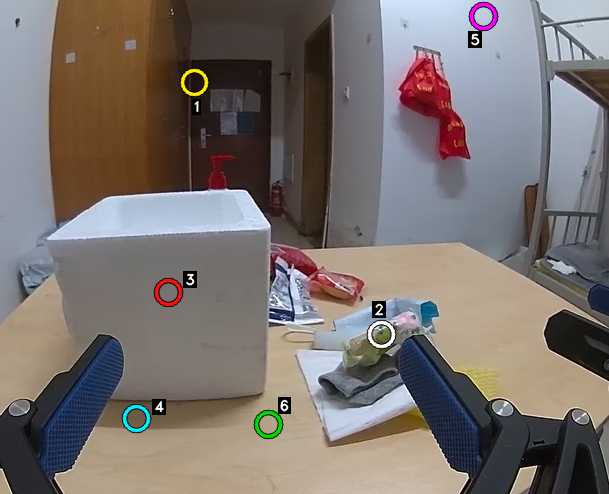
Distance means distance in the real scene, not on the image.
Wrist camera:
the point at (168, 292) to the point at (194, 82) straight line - 419.8 cm
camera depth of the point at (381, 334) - 28.1 cm
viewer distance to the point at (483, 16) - 161.7 cm
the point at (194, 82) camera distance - 361.3 cm
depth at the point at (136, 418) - 23.0 cm
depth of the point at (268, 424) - 24.9 cm
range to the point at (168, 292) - 22.4 cm
